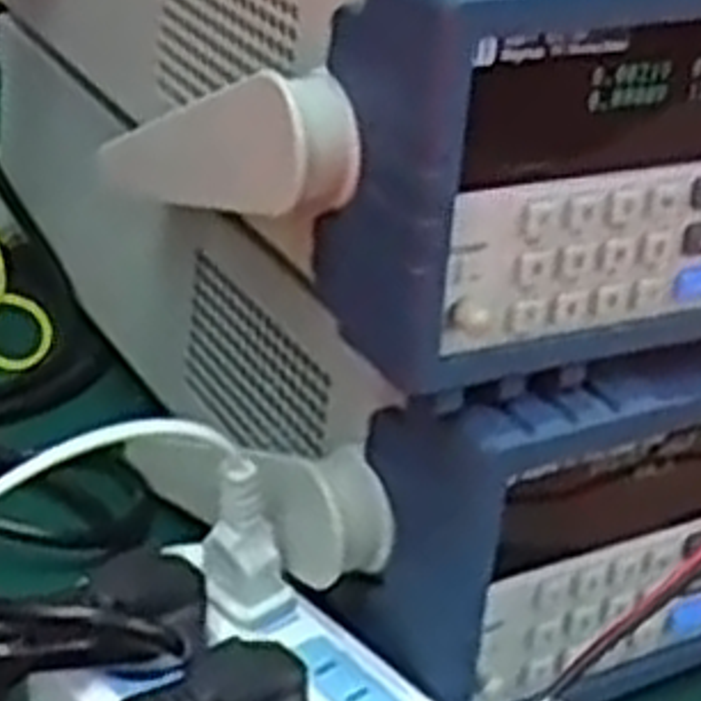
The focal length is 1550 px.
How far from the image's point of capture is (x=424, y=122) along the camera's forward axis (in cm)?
34.1

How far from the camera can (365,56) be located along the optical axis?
356 millimetres

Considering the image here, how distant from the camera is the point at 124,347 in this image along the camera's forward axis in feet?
1.892

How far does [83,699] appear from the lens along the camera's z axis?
40.1 centimetres

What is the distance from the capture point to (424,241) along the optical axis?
1.152 feet

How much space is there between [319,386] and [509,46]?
143mm

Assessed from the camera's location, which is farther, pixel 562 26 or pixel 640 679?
pixel 640 679

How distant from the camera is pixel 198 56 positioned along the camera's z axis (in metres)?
0.455

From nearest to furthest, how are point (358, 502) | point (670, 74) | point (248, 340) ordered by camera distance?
point (670, 74), point (358, 502), point (248, 340)

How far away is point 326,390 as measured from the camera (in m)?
0.447

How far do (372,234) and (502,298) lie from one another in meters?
0.035

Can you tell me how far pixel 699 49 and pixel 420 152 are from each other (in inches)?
3.33

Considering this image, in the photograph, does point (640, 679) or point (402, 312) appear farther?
point (640, 679)

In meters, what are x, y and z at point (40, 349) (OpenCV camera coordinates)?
(-0.117, -0.001, 0.590)

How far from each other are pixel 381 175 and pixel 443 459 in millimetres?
78

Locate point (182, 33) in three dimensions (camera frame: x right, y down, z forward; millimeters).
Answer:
(-51, -96, 461)

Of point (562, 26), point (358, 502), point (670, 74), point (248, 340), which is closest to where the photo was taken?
point (562, 26)

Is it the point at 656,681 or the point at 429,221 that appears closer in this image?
the point at 429,221

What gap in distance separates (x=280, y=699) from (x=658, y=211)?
0.151m

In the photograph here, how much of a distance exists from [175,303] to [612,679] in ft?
0.628

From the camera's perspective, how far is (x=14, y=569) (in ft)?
1.570

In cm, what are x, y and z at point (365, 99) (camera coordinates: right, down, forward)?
(0.3, -5.9, 36.0)

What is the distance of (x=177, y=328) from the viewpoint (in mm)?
531
